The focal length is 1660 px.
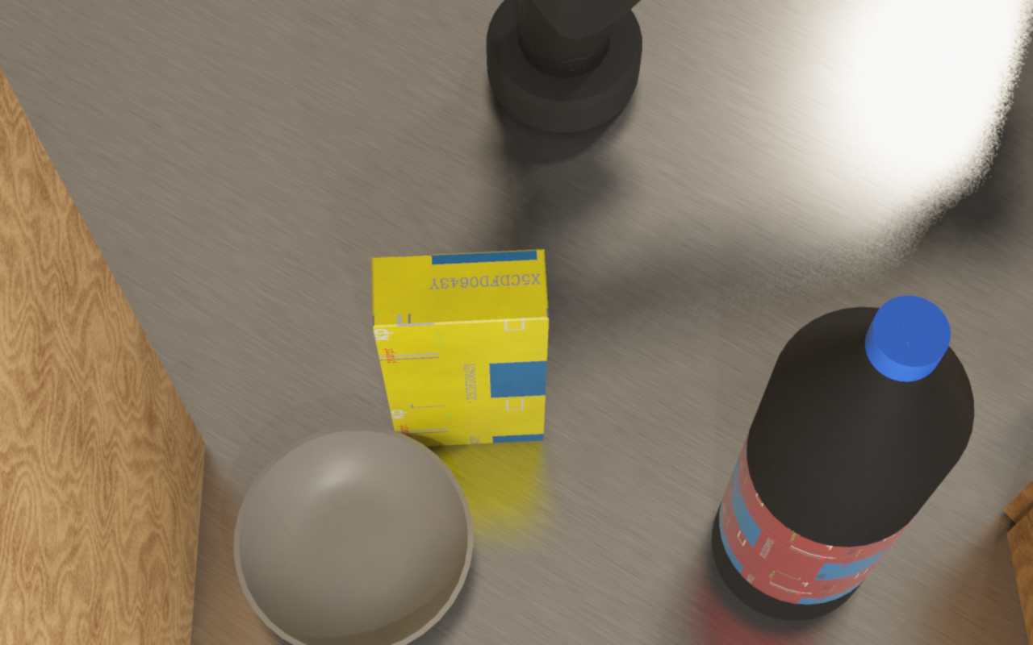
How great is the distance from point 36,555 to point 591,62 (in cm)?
50.5

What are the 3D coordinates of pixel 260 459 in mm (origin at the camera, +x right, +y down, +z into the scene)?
(-146, 79, 947)

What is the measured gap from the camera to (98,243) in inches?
39.37

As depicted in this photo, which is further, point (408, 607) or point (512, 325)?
point (408, 607)

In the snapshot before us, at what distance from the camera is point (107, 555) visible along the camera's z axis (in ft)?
2.37

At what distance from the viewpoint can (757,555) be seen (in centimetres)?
83.4

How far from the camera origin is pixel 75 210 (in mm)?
671

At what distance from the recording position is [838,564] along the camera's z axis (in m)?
0.80

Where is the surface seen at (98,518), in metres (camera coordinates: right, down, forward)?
(-0.178, 0.084, 0.707)

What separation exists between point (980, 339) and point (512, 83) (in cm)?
31.7

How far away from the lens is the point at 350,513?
930 millimetres

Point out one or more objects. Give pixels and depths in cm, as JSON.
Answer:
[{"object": "bottle", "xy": [841, 455], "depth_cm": 68.7}, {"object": "bowl", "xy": [353, 538], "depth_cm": 92.5}]

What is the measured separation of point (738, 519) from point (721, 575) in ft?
0.31

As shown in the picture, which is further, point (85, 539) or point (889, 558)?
point (889, 558)

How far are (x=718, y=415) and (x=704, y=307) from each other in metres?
0.07

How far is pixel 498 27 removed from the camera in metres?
1.02

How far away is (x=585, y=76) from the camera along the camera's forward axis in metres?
1.00

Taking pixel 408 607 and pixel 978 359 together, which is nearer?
pixel 408 607
